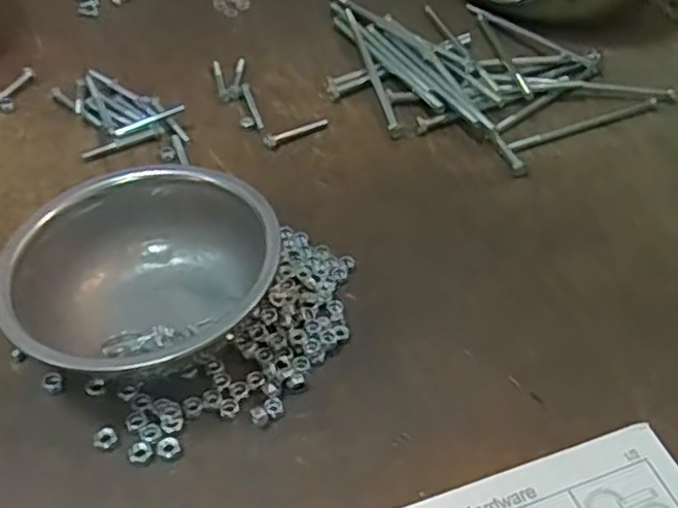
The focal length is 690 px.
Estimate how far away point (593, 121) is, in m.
0.72
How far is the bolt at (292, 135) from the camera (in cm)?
65.8
